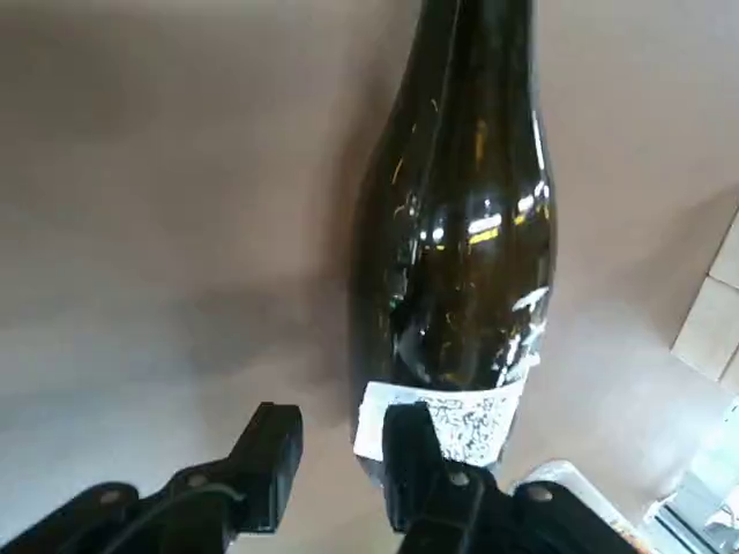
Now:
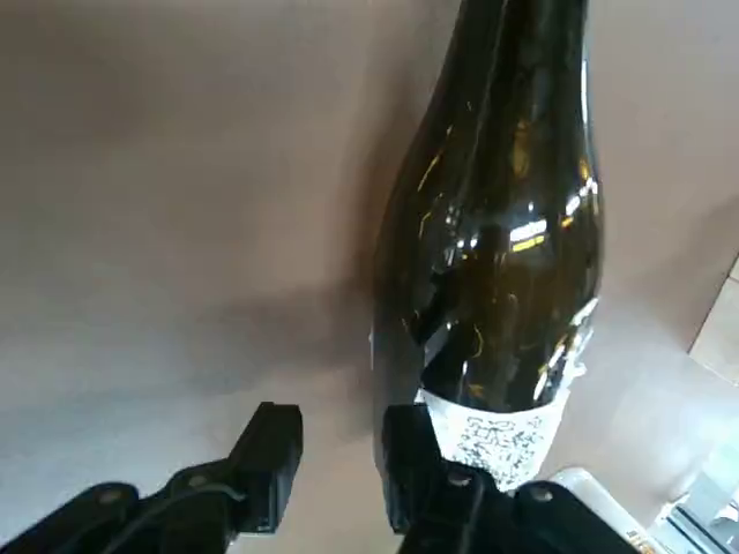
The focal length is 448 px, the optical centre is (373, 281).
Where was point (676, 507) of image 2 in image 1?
[664, 505]
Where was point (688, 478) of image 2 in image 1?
[675, 476]
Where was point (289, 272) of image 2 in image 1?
[265, 263]
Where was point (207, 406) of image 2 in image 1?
[187, 392]
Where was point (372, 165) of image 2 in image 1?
[344, 160]
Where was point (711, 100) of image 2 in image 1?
[682, 102]
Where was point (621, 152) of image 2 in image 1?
[593, 151]
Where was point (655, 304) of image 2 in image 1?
[634, 300]
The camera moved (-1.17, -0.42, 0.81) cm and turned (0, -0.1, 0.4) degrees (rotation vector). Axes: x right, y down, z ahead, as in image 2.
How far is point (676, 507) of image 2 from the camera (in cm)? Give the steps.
Match in image 1: (664, 505)
Lens distortion: small
Corrected for the turn = (664, 505) rotated by (0, 0.1, -0.4) degrees = (667, 503)
Parallax in x = 667 − 676 = -9 px, too small to triangulate
Depth ≈ 82.0 cm
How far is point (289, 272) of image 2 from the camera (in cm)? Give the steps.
Match in image 1: (265, 263)
Lens distortion: small
Corrected for the turn = (265, 263) rotated by (0, 0.1, -0.4) degrees = (266, 264)
Parallax in x = 266 − 289 = -23 px
Pixels from centre = 266 − 373 = -107 px
Depth = (focal length × move right − pixels from centre × move ahead) / parallax = (448 × (-1.17) − (-107) × 0.81) / (-23) = (-524.16 − (-86.67)) / (-23) = -437.49 / (-23) = 19.0 cm
